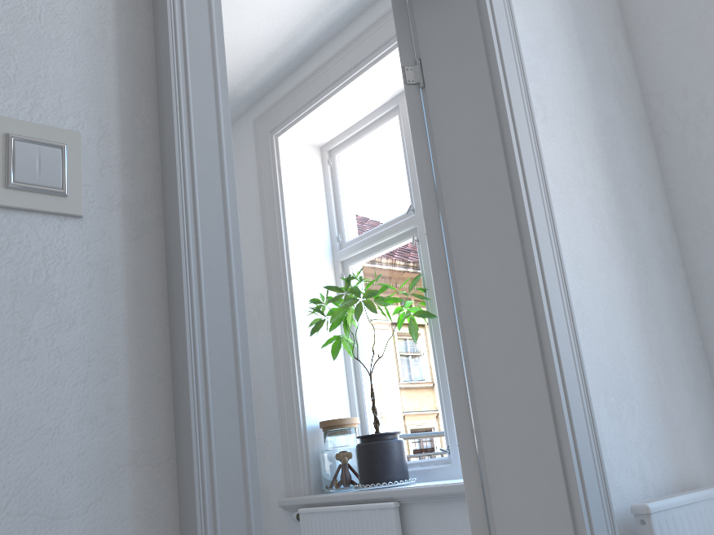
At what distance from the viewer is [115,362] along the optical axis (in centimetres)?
97

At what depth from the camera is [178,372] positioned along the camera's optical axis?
100cm

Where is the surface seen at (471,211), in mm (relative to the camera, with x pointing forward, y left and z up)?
(1738, -275, 135)

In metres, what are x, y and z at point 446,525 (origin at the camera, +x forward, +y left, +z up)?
(2.78, -0.35, -1.00)

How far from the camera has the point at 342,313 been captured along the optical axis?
348cm

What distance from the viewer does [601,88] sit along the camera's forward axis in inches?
84.5

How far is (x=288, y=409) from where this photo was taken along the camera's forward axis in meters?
3.64

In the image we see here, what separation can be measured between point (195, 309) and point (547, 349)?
837 mm

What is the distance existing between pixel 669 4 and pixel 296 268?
2163 mm

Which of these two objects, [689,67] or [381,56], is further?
[381,56]

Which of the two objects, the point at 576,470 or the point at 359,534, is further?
the point at 359,534

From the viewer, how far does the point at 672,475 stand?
1791 mm

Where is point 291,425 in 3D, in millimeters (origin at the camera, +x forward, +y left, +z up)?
(3606, 329, -793)

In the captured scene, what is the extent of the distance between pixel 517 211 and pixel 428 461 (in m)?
1.99

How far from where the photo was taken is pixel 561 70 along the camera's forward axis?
2.02 meters

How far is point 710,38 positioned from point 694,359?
95 cm

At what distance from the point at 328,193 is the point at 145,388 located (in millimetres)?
3142

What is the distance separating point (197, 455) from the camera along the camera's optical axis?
0.95 m

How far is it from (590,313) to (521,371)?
0.97 feet

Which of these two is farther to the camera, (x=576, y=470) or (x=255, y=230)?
(x=255, y=230)

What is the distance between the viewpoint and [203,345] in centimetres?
101

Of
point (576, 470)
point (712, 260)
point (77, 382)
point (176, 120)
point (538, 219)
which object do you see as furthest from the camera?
point (712, 260)

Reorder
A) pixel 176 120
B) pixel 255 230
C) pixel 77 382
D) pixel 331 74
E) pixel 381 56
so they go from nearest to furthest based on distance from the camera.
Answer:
pixel 77 382 → pixel 176 120 → pixel 381 56 → pixel 331 74 → pixel 255 230
